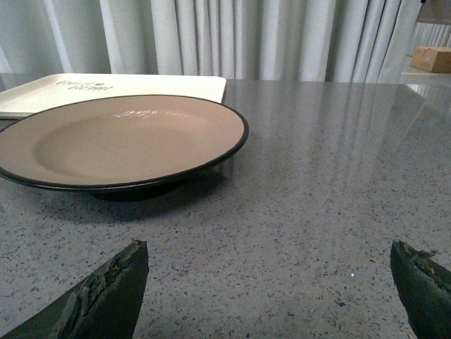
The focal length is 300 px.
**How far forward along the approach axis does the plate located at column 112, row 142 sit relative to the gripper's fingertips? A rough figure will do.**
21 centimetres

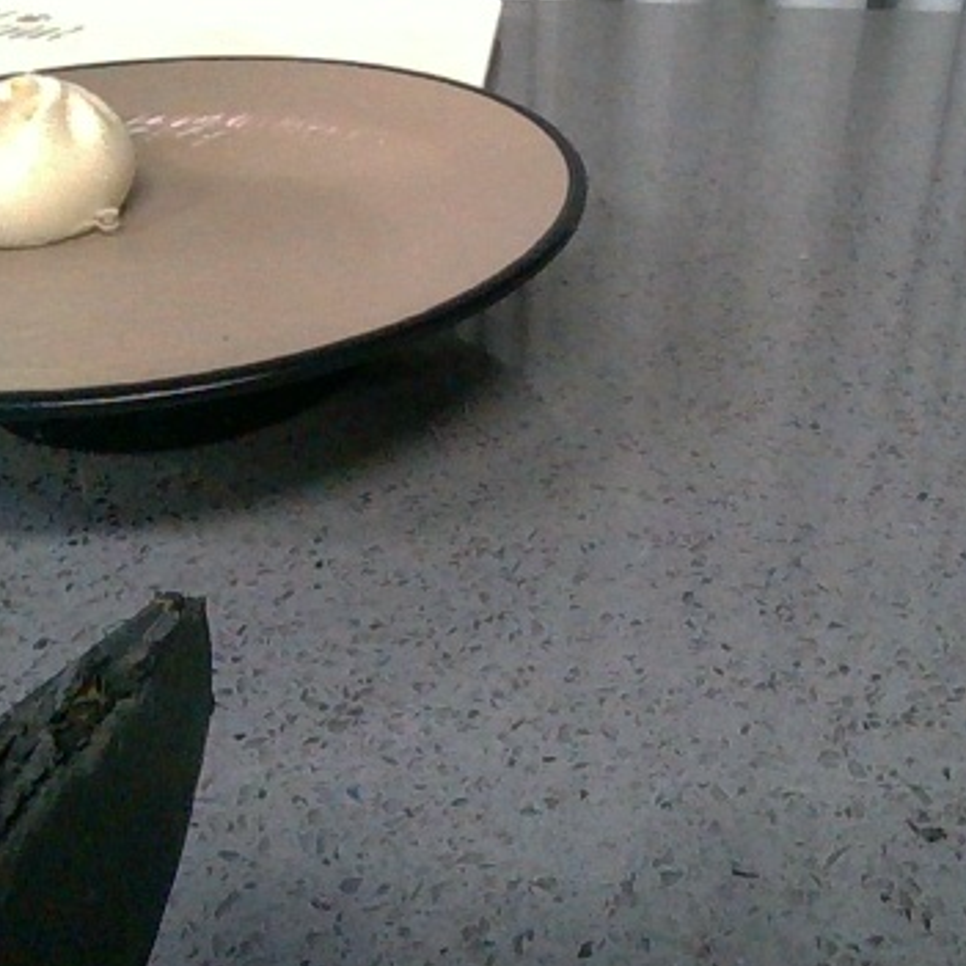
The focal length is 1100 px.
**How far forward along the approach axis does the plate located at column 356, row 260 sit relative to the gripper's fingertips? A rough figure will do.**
20 centimetres

